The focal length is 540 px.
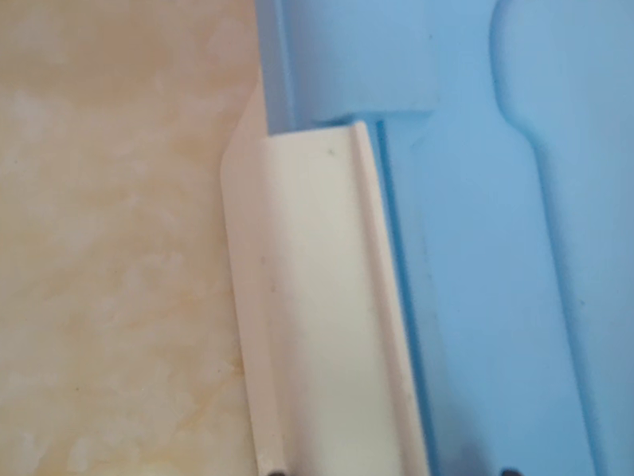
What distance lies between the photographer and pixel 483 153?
0.106 meters

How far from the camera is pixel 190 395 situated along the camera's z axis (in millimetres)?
252

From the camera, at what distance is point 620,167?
0.394 feet

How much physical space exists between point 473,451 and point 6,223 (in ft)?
0.686

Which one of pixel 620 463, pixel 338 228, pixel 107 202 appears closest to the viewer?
pixel 338 228

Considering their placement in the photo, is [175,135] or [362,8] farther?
[175,135]

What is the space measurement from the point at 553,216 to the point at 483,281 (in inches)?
0.96

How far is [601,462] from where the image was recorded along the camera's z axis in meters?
0.108

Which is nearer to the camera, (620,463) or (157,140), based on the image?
(620,463)

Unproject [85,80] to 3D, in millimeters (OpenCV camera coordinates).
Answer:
(-101, -66, 251)

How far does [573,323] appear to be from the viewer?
0.110m

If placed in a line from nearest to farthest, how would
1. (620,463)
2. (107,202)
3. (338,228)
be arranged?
1. (338,228)
2. (620,463)
3. (107,202)

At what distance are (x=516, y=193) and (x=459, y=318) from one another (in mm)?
29

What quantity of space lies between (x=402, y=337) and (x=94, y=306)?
0.188 metres

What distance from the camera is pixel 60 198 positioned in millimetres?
242

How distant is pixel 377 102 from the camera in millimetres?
93

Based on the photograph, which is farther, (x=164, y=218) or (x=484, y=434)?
(x=164, y=218)

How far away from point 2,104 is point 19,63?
18 mm

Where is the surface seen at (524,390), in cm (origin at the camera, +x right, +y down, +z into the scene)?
(4.1, 2.8, 10.3)

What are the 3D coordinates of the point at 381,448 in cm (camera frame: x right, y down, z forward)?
(1.1, 3.1, 8.6)

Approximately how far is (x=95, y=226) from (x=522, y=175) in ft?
0.635

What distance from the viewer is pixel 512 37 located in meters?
0.110

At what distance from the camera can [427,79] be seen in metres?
0.097
